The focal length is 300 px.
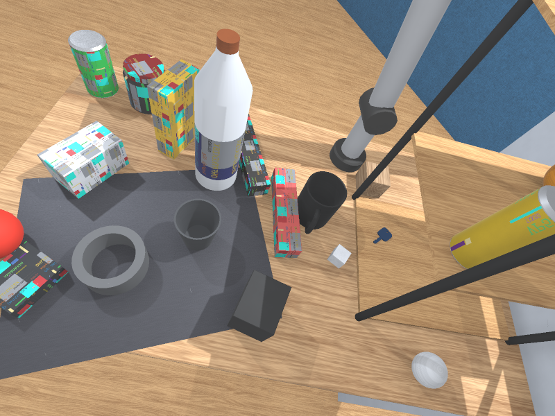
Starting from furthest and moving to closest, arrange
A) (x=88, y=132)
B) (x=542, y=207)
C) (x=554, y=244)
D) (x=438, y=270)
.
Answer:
1. (x=88, y=132)
2. (x=438, y=270)
3. (x=542, y=207)
4. (x=554, y=244)

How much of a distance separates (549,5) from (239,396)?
1.444 meters

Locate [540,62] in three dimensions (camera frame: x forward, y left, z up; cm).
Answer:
(182.1, -159.3, 87.9)

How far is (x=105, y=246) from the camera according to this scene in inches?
20.62

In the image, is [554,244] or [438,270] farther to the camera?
[438,270]

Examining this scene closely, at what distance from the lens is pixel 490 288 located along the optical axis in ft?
1.293

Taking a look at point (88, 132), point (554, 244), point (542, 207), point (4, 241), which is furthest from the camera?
point (88, 132)

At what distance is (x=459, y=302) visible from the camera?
24.76 inches

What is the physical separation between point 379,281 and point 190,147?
1.627 ft

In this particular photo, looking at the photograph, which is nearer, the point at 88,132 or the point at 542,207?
the point at 542,207

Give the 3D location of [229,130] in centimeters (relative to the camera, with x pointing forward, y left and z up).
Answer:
(48.4, 7.6, 12.4)

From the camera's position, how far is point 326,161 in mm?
745

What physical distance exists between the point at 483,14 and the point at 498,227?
240.5cm

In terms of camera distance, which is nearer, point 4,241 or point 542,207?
point 542,207

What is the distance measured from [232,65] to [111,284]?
0.369 meters

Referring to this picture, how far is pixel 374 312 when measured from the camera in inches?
20.05

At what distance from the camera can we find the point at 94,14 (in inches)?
85.68

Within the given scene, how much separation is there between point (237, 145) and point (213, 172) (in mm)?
82

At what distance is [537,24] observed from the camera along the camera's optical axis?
5.859ft

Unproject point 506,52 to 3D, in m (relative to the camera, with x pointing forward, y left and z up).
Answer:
(1.960, -1.489, 1.014)

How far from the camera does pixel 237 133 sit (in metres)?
0.502

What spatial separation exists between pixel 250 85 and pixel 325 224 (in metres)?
0.320

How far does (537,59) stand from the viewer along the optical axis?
1.831m
